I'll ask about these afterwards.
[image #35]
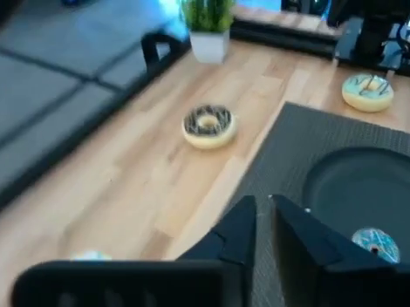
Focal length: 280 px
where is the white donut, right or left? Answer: right
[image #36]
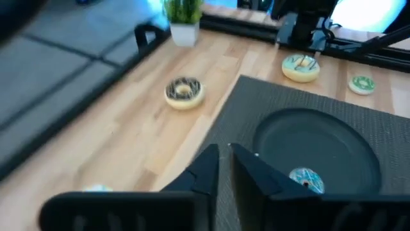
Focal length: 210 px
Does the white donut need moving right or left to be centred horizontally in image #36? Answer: left
